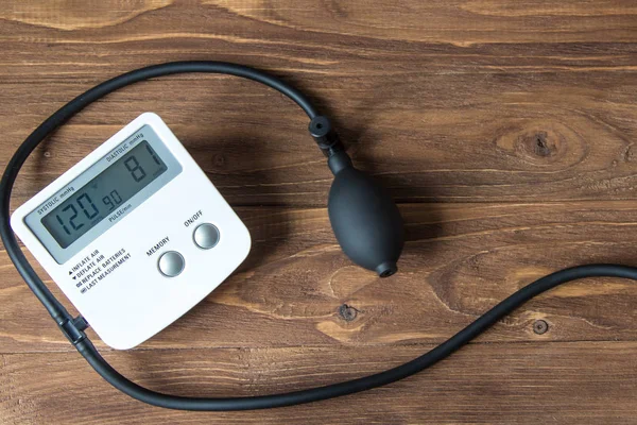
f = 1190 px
From the lens, the white electronic tonometer is about 0.82 meters away.
Looking through the camera, the digital display screen is about 0.82 meters away.
Relative to the camera, the tube connector at (325, 135) sits at a depth of 0.80 meters.
